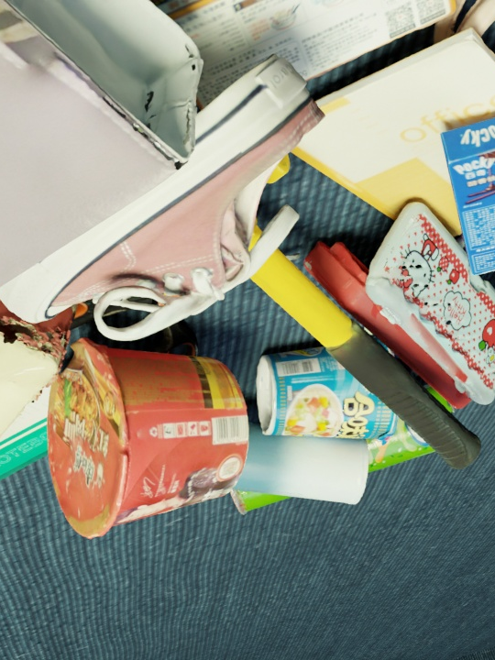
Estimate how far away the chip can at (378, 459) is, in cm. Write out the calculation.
Opposite edges: (240, 513), (447, 401)
Physical size across the view ≈ 23.8 cm
Apparent size = √((447 - 240)² + (513 - 401)²) = 235 px
Focal length ≈ 840 px
Distance = focal length × physical size / apparent size = 840 × 23.8 / 235 = 85.1 cm
